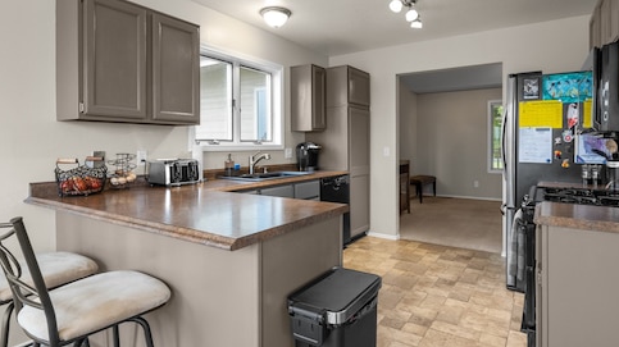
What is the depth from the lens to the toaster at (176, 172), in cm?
269.7
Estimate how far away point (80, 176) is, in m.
2.21
